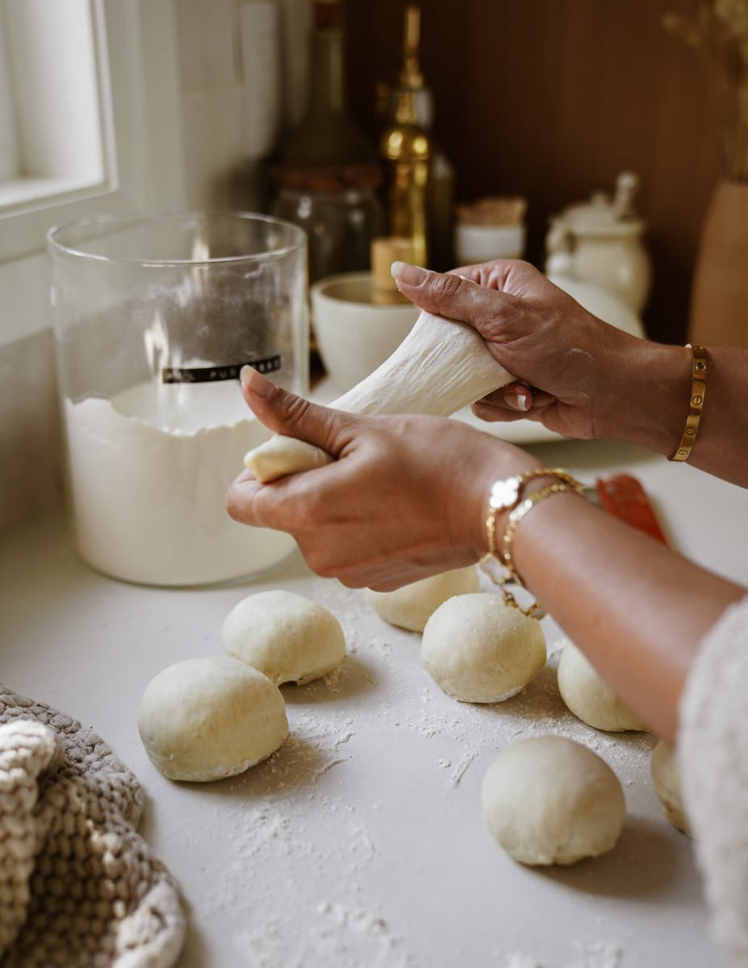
Before I pick it up, is the dough ball at (209, 719) wider than 6 in?
a: Yes
b: No
-> b
width check, the gold chain bracelet at (516, 514) vs 2 in: is it wider
a: Yes
b: No
-> a
Please determine how far apart the dough ball at (209, 719) and the gold chain bracelet at (516, 514) are.
a: 3 in
b: 5 in
c: 7 in
d: 12 in
-> c
